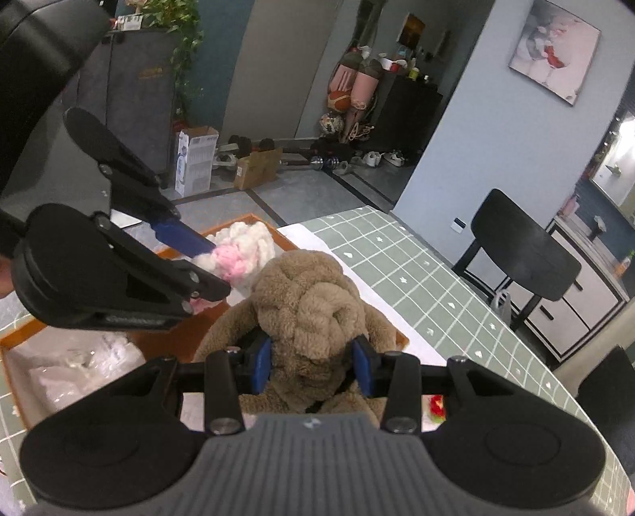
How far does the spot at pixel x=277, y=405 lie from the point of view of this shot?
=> about 5.2 in
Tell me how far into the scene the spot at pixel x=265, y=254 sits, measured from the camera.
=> about 8.7 in
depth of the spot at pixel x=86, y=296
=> about 3.1 in
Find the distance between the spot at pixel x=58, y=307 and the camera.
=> about 2.8 in
